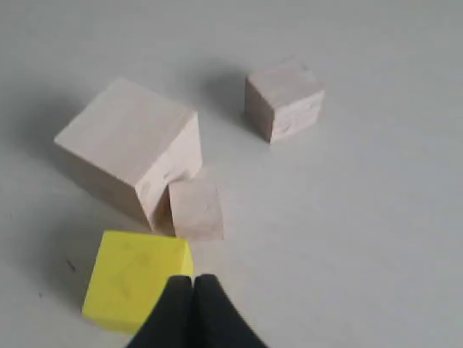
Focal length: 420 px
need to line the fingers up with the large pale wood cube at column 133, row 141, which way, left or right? Left
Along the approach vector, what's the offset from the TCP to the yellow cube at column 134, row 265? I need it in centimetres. 14.8 cm
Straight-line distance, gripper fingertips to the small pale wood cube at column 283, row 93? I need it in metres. 0.283 m
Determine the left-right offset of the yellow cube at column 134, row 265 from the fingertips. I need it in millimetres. 36 mm left
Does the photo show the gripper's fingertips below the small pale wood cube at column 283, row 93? Yes
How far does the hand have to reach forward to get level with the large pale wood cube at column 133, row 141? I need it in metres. 0.205 m
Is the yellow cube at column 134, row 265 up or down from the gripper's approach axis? Down
